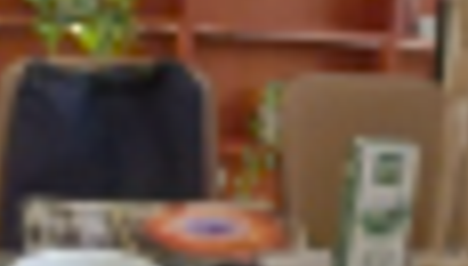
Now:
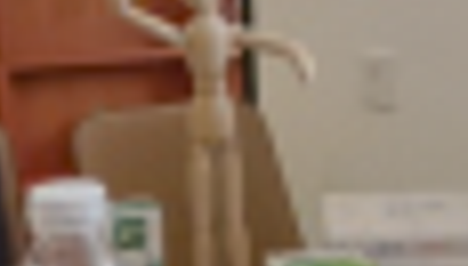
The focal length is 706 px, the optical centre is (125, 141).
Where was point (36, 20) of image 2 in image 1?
out of view
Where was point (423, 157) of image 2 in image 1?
out of view
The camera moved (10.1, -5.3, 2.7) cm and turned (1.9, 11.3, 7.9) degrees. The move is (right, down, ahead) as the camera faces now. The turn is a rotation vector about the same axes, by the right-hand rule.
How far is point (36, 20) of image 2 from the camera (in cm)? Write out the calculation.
In image 1: out of view, so can't triangulate
Depth ≈ 252.0 cm
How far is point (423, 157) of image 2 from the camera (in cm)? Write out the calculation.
In image 1: out of view, so can't triangulate
Depth ≈ 105.1 cm
